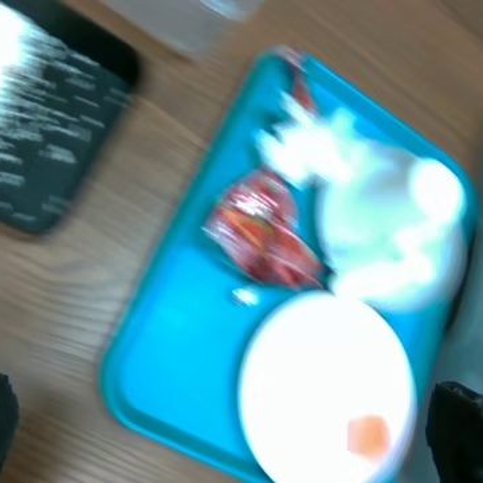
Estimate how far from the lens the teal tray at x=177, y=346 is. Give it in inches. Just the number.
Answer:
15.2
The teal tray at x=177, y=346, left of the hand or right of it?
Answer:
left
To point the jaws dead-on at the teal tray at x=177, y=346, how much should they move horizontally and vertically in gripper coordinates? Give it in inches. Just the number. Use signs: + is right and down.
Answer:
(-1.6, 7.1)
